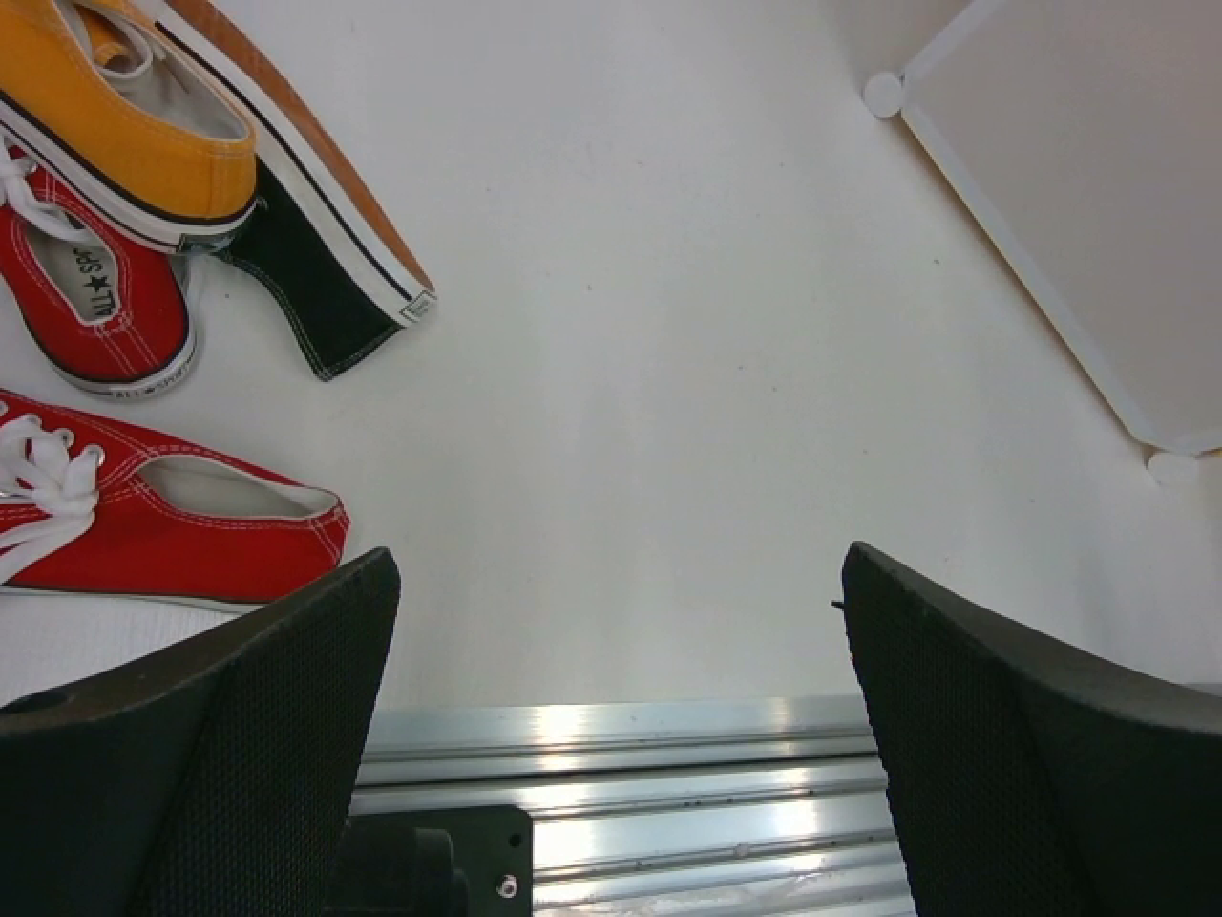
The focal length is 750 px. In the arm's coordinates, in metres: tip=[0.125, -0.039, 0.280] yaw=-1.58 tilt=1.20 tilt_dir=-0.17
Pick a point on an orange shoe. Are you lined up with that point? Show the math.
Orange shoe: at (104, 100)
Going straight down, the gripper lands at: (424, 637)
Offset right in the picture ≈ -0.158 m
Offset up in the picture ≈ 0.206 m
Picture right, in the arm's axes = (cos(yaw), sin(yaw)) = (cos(-1.58), sin(-1.58)) = (-0.009, -1.000)
Picture up, in the arm's axes = (-sin(yaw), cos(yaw)) = (1.000, -0.009)
Move = offset right * picture right + offset up * picture up = -0.158 * (-0.009, -1.000) + 0.206 * (1.000, -0.009) = (0.207, 0.156) m
New position = tip + move = (0.125, -0.039) + (0.207, 0.156) = (0.332, 0.117) m
Distance to move = sqrt(0.207^2 + 0.156^2) = 0.259 m
Lined up (within 0.02 m)? 0.259 >= 0.02, so no
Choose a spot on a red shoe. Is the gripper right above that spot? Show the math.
Red shoe: at (117, 507)
Going straight down, the gripper lands at: (424, 637)
Offset right in the picture ≈ -0.139 m
Offset up in the picture ≈ 0.049 m
Picture right, in the arm's axes = (cos(yaw), sin(yaw)) = (cos(-1.58), sin(-1.58)) = (-0.009, -1.000)
Picture up, in the arm's axes = (-sin(yaw), cos(yaw)) = (1.000, -0.009)
Move = offset right * picture right + offset up * picture up = -0.139 * (-0.009, -1.000) + 0.049 * (1.000, -0.009) = (0.050, 0.139) m
New position = tip + move = (0.125, -0.039) + (0.050, 0.139) = (0.175, 0.100) m
Distance to move = sqrt(0.050^2 + 0.139^2) = 0.148 m
Lined up (within 0.02 m)? 0.148 >= 0.02, so no
